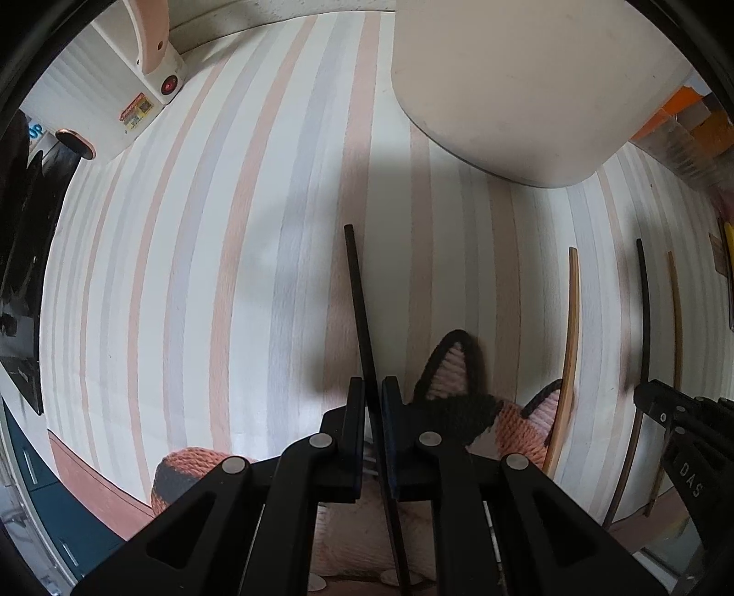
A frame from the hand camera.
What distance separates the point at (x=451, y=173) from the camera?
5.9 inches, roughly.

What's the depth to the point at (x=281, y=434)?
The depth is 5.4 inches.

Find the distance between the point at (x=388, y=325) and the camera.
The depth is 5.6 inches.

How far off is the point at (x=459, y=350) from whoever took this picture?
Roughly 5.4 inches.

How much distance separates the camera from the point at (x=153, y=303)?
It's 5.7 inches away.

Find the distance between the point at (x=153, y=303) and the point at (x=309, y=319).
I'd say 4.4 inches.

distance from camera to the point at (x=309, y=319)?
Its depth is about 5.6 inches.

